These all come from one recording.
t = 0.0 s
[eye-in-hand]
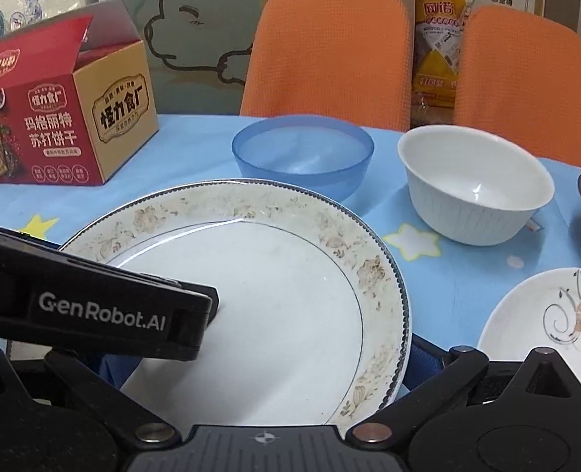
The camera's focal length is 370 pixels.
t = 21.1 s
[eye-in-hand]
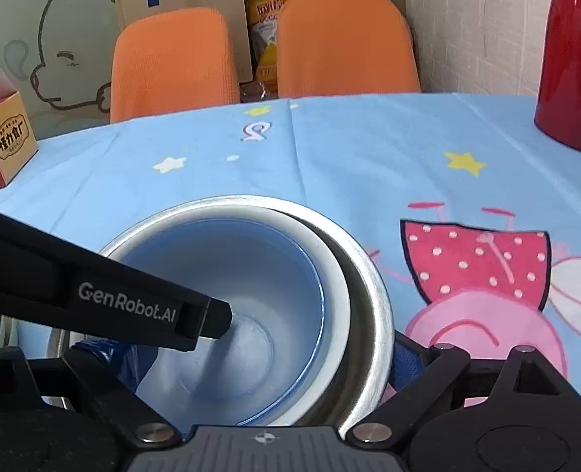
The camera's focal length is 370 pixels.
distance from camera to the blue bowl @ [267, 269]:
15.5 centimetres
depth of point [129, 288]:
8.1 centimetres
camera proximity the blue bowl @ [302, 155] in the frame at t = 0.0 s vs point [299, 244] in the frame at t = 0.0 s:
point [299, 244] in the frame at t = 0.0 s
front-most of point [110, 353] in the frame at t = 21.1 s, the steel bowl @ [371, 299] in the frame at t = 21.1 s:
point [110, 353] in the frame at t = 21.1 s
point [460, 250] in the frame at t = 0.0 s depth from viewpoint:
22.5 centimetres
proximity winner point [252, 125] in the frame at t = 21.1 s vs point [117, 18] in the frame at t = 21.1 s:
point [252, 125] in the frame at t = 21.1 s
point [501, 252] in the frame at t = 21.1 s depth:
23.6 centimetres
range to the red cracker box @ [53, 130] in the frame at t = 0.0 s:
26.6 centimetres
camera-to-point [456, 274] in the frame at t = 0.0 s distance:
20.9 centimetres
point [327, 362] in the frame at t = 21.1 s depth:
10.4 centimetres
